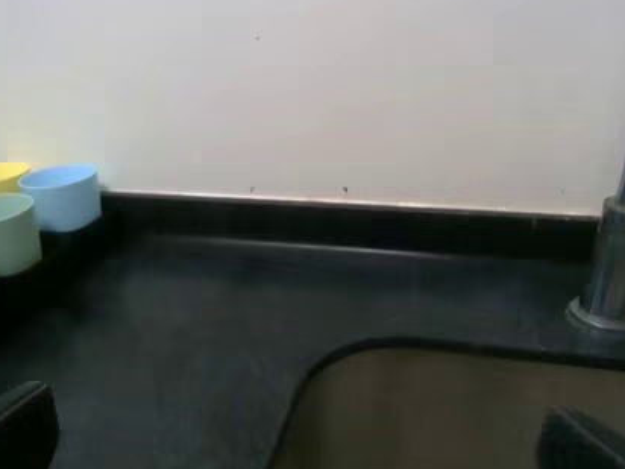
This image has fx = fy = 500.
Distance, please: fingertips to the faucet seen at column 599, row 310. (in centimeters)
35
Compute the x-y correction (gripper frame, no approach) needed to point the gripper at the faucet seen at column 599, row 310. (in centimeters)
right: 22 and down: 14
